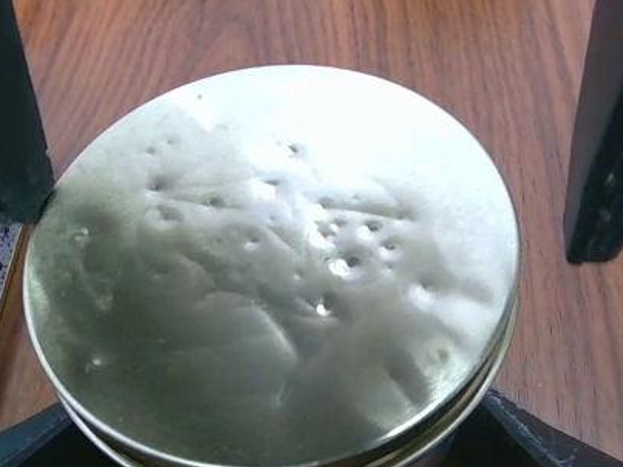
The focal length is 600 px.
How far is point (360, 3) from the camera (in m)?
0.239
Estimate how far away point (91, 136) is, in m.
0.205
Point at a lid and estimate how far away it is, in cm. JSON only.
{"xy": [272, 276], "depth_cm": 9.4}
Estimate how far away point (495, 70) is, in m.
0.218
